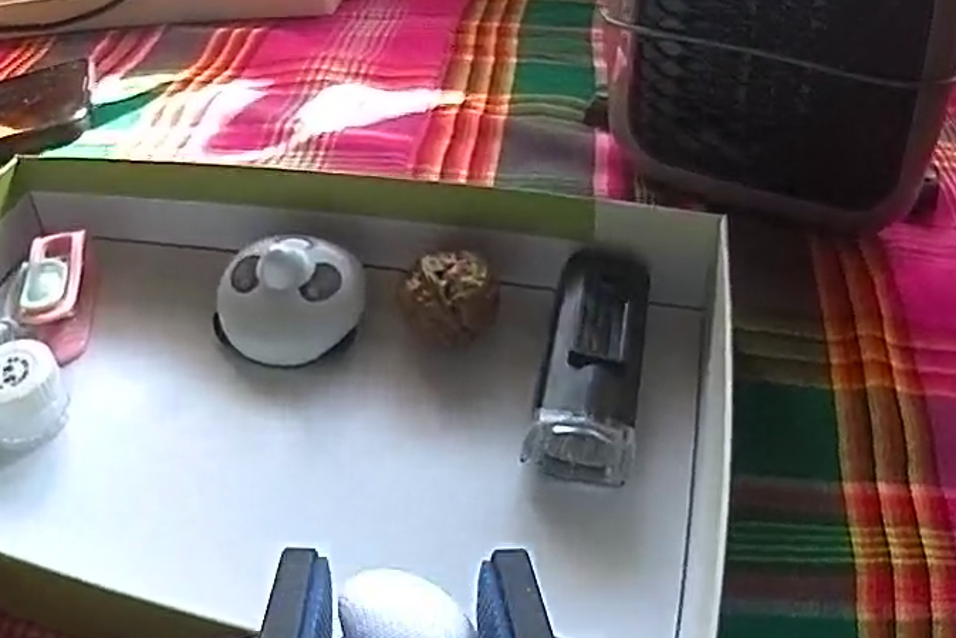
Prompt: Compared to 0.067 m, is the walnut @ 452,292 wider? Format: JSON
Response: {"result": false}

Prompt: Depth of the walnut @ 452,292 from the viewer? I need it in metres. Roughly is fine. Format: JSON
Response: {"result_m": 0.23}

Prompt: what depth is the phone @ 33,111 at
I need it in metres. Roughly is fine. Format: JSON
Response: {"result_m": 0.37}

